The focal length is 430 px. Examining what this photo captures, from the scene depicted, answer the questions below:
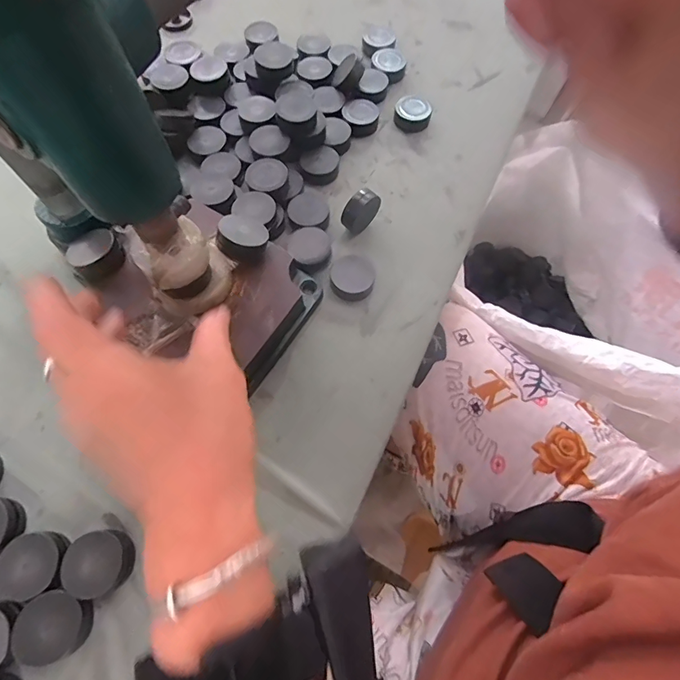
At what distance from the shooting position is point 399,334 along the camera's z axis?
0.305 metres

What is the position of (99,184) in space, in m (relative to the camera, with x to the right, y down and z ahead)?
(-0.101, -0.065, 0.178)

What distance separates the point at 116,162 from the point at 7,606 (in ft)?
0.771

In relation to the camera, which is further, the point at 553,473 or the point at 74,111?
the point at 553,473

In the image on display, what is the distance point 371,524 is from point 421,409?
0.623 m

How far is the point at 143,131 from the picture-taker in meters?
0.170

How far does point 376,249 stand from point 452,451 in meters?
0.183

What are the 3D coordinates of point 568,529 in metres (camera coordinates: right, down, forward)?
(0.150, 0.125, 0.280)

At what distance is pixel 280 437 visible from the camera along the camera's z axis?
0.892 ft

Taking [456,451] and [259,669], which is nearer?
[259,669]

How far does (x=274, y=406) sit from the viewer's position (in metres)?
0.281

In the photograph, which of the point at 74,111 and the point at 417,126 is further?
the point at 417,126

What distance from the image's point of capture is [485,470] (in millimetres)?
353

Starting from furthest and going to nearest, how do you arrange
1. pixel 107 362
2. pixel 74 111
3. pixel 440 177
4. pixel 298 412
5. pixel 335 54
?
pixel 335 54, pixel 440 177, pixel 298 412, pixel 107 362, pixel 74 111

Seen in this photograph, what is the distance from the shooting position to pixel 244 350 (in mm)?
263

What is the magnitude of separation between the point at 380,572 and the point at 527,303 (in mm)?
458

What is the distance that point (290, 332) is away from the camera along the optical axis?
0.300 meters

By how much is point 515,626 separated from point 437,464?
143mm

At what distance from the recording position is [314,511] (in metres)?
0.257

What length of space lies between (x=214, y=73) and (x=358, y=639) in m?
0.439

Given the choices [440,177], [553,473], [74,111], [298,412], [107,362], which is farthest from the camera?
[440,177]

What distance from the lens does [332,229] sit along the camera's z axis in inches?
13.55

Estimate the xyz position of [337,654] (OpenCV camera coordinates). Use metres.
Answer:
(-0.001, 0.140, 0.190)
